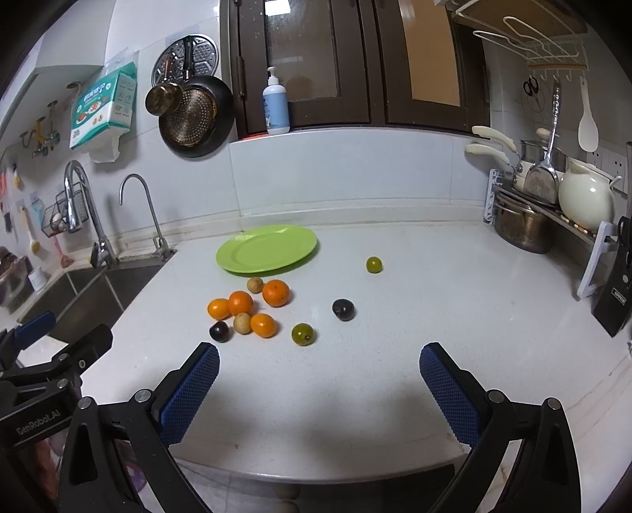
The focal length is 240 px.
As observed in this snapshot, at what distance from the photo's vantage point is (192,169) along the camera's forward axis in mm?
554

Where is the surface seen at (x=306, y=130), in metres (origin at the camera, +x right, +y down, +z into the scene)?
(-0.032, -0.359, 0.546)

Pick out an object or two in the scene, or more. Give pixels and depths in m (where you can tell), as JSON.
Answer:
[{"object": "green plate", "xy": [267, 249], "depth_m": 0.523}, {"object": "knife block", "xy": [616, 292]}, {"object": "pot", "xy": [521, 229], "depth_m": 0.434}, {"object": "dark plum", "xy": [218, 330], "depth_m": 0.296}]

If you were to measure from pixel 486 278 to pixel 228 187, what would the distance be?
25.05 inches

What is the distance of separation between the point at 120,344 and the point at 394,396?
1.356 ft

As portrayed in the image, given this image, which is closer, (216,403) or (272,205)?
(216,403)

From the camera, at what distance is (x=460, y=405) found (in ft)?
0.213

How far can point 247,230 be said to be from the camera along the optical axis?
25.07 inches

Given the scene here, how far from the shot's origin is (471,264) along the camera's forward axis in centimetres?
41.9

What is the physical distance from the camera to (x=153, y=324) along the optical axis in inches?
13.17

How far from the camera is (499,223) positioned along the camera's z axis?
0.512 m

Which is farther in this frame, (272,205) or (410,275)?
(272,205)

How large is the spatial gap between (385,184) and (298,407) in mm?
549

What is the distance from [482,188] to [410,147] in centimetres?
25.9

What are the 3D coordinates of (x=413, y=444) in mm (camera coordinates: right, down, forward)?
(87, 160, 170)

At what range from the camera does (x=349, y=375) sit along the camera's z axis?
0.819ft

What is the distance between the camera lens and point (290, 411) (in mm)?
215

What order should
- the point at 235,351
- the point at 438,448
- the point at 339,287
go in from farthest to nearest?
the point at 339,287, the point at 235,351, the point at 438,448
